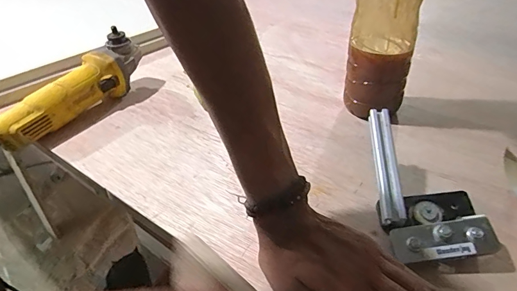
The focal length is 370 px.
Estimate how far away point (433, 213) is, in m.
0.338
